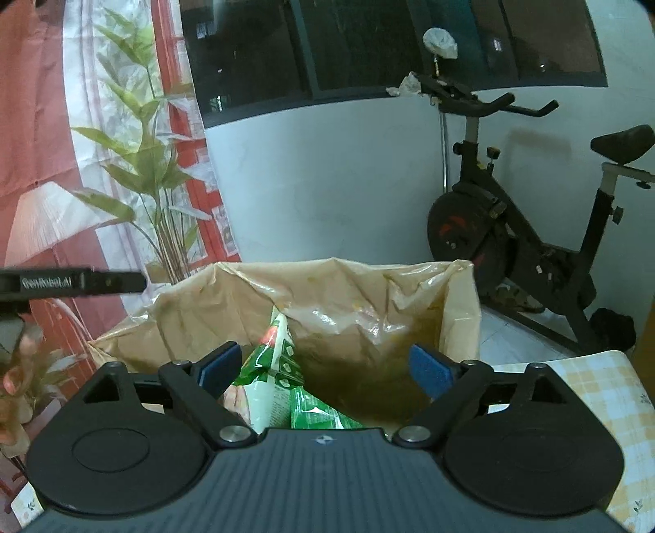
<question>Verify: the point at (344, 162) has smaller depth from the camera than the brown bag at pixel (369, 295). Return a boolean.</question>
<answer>false</answer>
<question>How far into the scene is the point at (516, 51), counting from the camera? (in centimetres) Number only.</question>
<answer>91.2</answer>
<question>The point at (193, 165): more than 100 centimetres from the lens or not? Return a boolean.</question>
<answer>false</answer>
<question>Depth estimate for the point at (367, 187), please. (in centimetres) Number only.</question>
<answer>131.4</answer>
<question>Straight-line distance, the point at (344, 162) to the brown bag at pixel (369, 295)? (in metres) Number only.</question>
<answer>1.078</answer>
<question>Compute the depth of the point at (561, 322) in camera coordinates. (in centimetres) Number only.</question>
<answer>100.6</answer>
